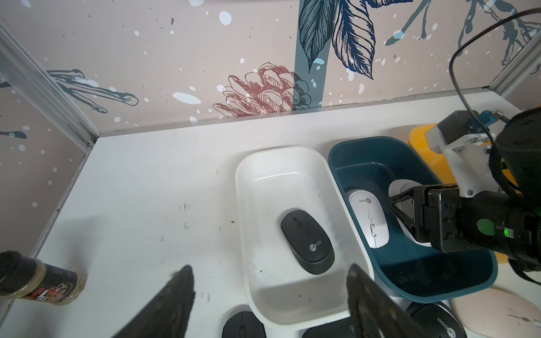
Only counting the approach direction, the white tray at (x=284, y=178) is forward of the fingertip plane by twenty-eight centimetres.
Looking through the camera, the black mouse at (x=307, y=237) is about thirty centimetres away.
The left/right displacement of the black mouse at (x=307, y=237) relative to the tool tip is six centimetres right.
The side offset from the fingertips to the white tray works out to three centimetres right.
